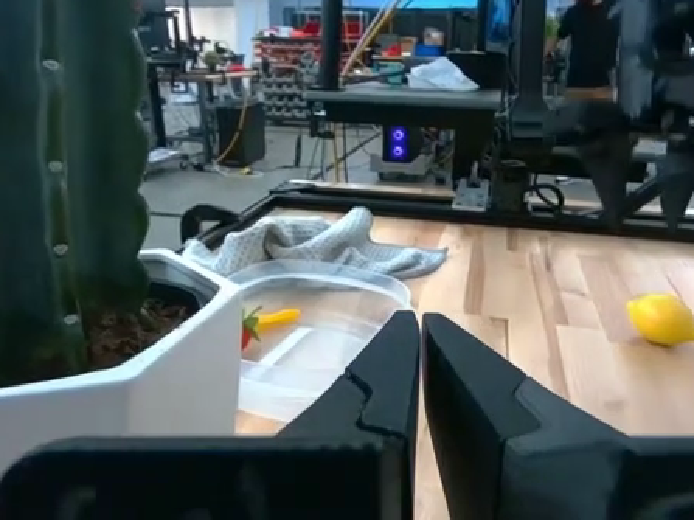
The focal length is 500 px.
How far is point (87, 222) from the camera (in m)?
0.204
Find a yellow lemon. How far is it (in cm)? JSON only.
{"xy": [665, 320], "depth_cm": 46.1}
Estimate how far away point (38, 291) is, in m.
0.173
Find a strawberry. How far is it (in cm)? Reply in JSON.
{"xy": [253, 334], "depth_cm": 46.5}
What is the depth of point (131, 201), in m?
0.212
